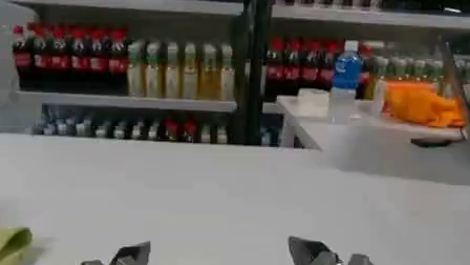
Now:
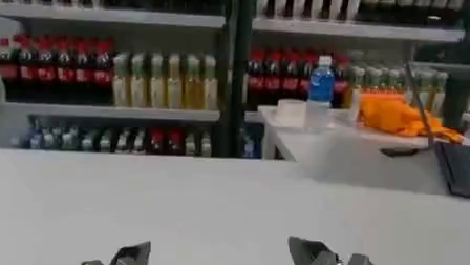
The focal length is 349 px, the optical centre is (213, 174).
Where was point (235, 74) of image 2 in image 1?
[253, 63]
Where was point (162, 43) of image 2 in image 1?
[177, 32]
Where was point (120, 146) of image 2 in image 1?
[134, 136]
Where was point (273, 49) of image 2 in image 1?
[292, 39]
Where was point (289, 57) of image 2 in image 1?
[308, 46]
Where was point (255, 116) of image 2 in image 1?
[273, 107]
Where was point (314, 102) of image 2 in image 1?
[339, 90]
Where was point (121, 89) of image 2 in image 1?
[135, 79]
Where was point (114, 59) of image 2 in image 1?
[129, 47]
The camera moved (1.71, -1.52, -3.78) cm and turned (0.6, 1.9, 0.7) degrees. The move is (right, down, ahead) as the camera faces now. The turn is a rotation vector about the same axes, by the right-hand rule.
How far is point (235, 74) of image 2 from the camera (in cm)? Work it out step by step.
Same point in image 1: (253, 63)
Lens distortion: small
With the camera's turn undone = (253, 63) rotated by (-0.6, -1.9, -0.7) degrees = (240, 67)
Shift in y = 67 − 74 = -7 px, too small to triangulate
Estimated depth ≈ 126.7 cm
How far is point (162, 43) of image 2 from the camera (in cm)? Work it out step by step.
Same point in image 1: (177, 32)
Lens distortion: small
With the camera's turn undone = (177, 32) rotated by (-0.6, -1.9, -0.7) degrees = (164, 36)
Shift in y = 36 − 43 = -7 px, too small to triangulate
Estimated depth ≈ 161.8 cm
